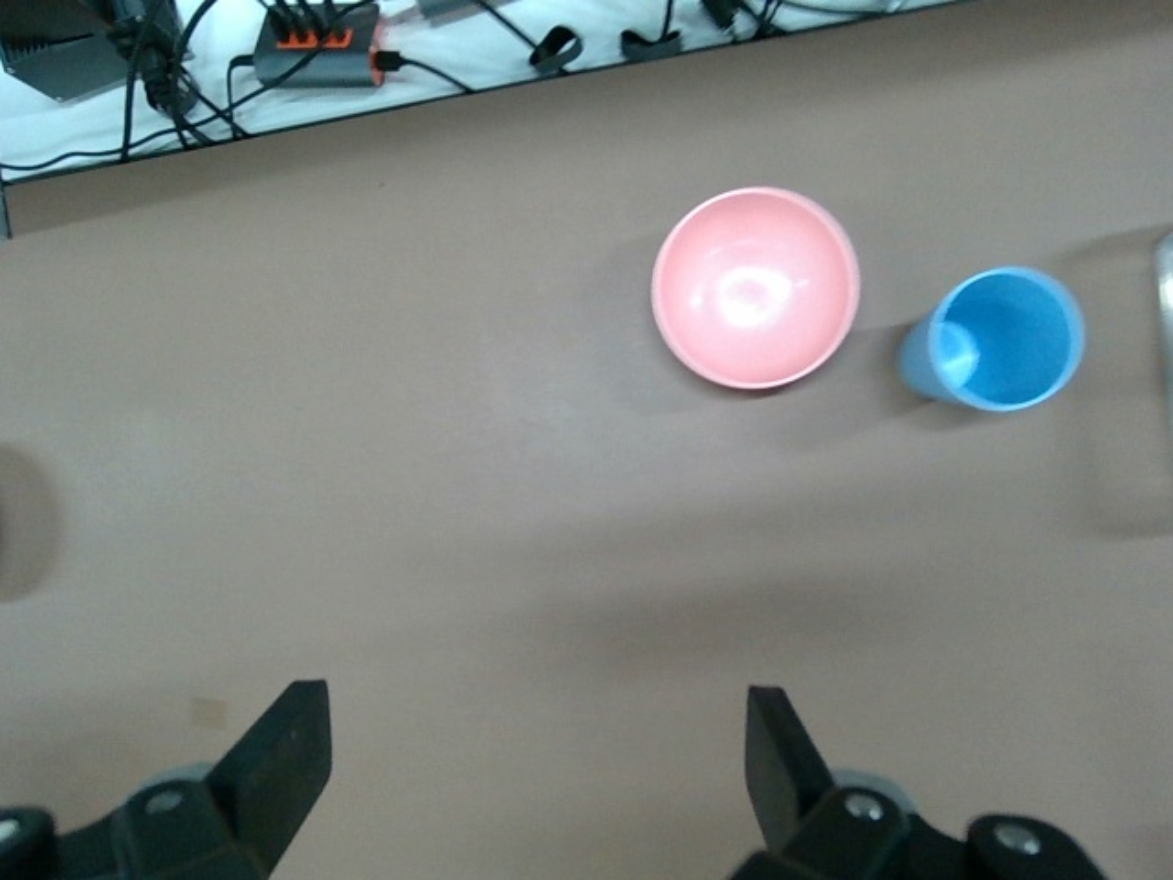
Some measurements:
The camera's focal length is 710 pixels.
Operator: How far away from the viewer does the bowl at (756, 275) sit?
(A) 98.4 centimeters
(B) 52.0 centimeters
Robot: (B) 52.0 centimeters
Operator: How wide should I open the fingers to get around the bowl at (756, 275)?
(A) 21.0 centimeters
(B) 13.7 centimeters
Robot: (B) 13.7 centimeters
